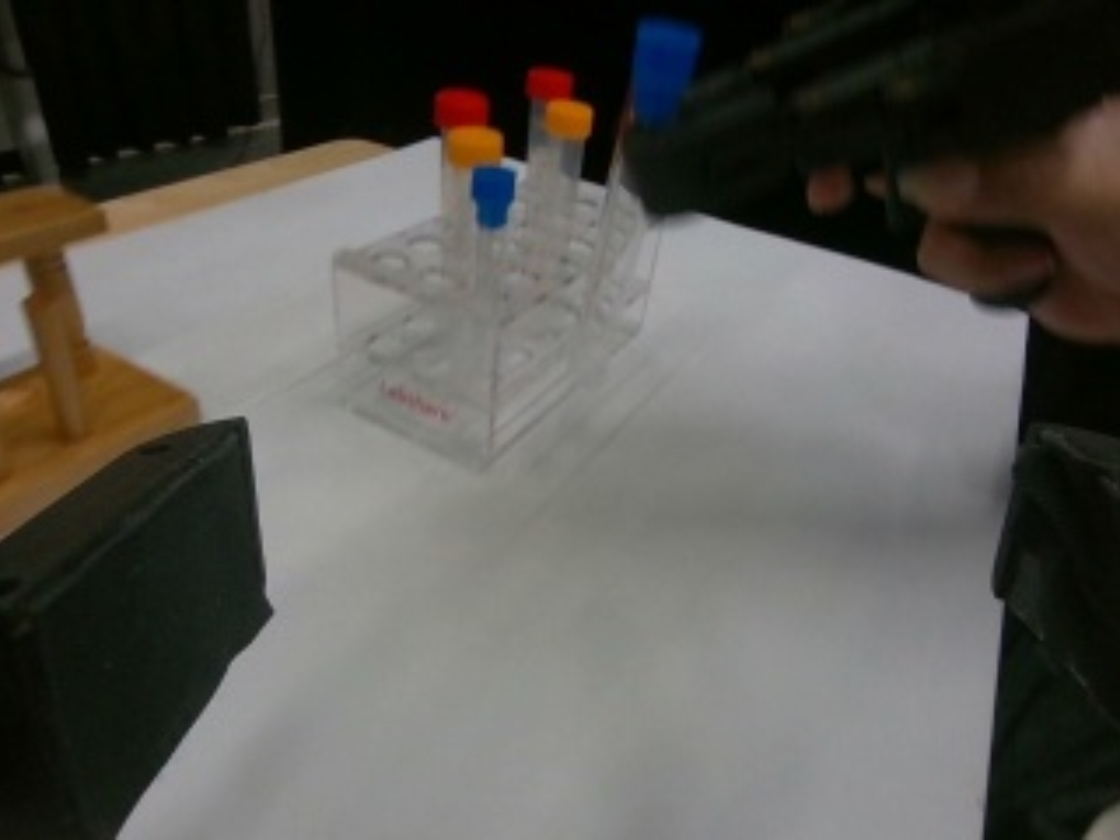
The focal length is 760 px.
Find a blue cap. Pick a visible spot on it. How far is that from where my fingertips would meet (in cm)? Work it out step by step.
Where the fingertips would meet: at (621, 471), depth ≈ 11.4 cm
Blue cap: at (666, 43), depth ≈ 19.0 cm
Ahead = object depth - fingertip depth = 19.0 - 11.4 = 7.6 cm
Right of the fingertips ≈ 1.8 cm
Down from the fingertips ≈ -10.2 cm
Straight-line distance = √(ahead² + right² + down²) = √(7.6² + 1.8² + (-10.2)²) = 12.8 cm
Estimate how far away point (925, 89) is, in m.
0.173
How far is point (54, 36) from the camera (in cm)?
191.9
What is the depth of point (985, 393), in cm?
41.1
